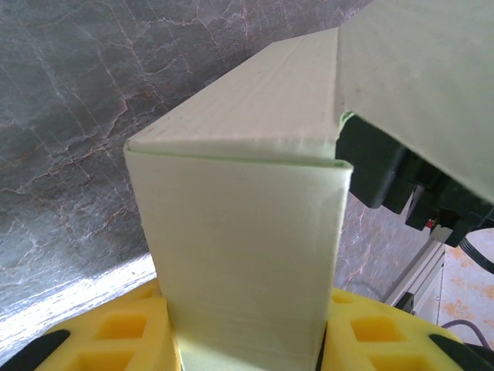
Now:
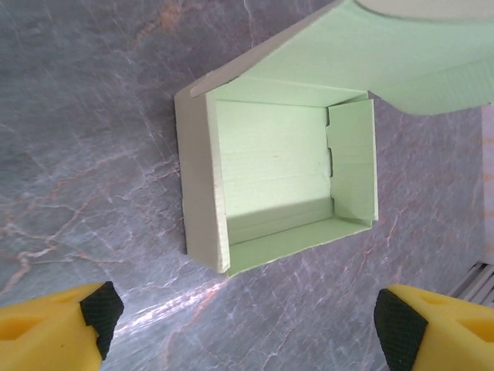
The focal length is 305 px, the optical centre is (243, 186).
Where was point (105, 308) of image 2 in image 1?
on the gripper
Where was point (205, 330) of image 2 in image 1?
hidden
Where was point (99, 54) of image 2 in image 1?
out of view
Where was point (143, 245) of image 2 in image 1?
[57, 256]
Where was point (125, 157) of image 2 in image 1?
[15, 128]
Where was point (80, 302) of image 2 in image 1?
on the gripper
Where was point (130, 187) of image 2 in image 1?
[29, 175]
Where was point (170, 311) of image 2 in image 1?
hidden
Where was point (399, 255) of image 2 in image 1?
[369, 233]
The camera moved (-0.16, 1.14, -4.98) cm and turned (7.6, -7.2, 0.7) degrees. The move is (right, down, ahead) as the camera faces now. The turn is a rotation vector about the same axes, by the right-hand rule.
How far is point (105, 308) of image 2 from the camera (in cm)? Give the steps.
Match in image 1: it moves with the camera, so can't triangulate
Depth by eye ≈ 8.8 cm
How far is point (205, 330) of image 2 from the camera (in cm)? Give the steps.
Match in image 1: hidden, so can't triangulate
Depth by eye ≈ 20.3 cm
